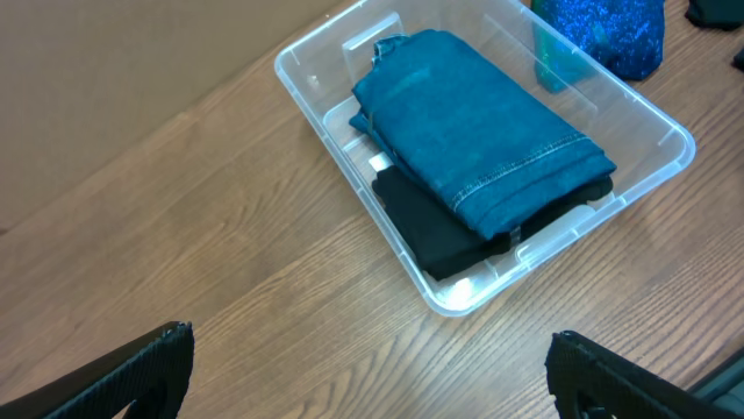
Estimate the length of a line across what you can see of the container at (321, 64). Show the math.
Physical size ≈ 27.3 cm
Edge pixels: (356, 194), (576, 47)
Size in pixels = sqrt((576 - 356)^2 + (194 - 47)^2) = 265 px
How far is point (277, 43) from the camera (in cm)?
68.1
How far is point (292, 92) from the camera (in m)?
0.449
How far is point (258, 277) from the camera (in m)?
0.519
